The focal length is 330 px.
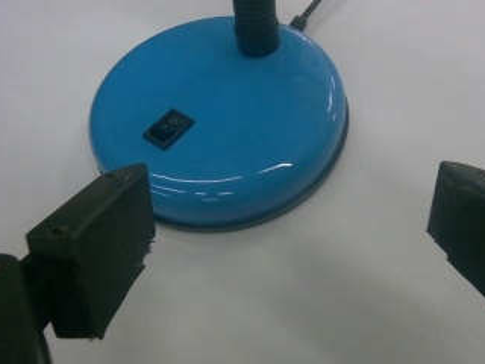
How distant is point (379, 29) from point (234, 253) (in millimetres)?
184

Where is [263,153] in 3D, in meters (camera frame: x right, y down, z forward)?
(0.010, -0.013, 0.151)

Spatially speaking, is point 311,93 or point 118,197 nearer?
point 118,197

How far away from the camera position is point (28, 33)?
265mm

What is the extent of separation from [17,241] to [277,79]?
15.4 centimetres

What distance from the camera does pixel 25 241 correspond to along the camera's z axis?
0.17 m

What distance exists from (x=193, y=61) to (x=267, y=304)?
134mm

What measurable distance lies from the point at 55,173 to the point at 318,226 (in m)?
0.15

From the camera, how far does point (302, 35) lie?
18.9 centimetres

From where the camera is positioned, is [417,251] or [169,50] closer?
[417,251]

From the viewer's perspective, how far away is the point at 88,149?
0.20 m

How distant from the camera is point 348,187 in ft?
0.53

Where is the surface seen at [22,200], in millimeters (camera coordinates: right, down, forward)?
(-116, 10, 183)

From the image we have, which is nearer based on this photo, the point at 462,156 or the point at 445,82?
the point at 462,156

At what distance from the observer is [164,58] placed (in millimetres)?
192

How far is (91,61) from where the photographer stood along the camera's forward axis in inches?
9.35

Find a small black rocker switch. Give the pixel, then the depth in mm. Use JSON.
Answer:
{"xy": [170, 128], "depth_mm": 162}

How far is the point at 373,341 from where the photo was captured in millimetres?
126
